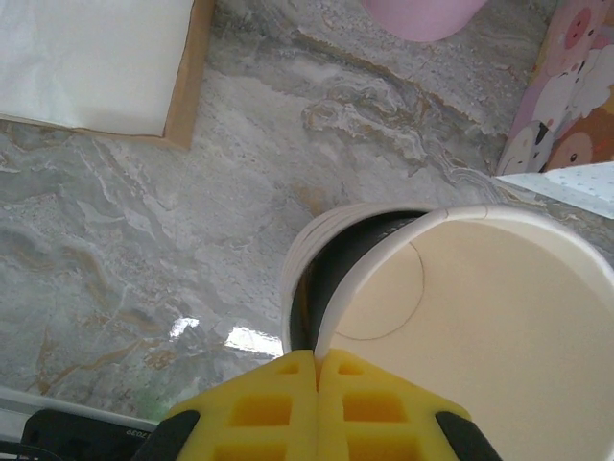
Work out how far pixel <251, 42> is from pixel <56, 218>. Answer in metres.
The distance is about 0.206 m.
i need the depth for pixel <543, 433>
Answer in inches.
Approximately 4.7 in.
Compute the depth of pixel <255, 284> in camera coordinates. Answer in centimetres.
Approximately 30.5 cm.
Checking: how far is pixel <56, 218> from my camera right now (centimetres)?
Close to 29.2 cm.
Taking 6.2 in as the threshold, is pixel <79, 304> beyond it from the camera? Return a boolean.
true
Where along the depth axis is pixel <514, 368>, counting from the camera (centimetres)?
It's 13.3 cm away.
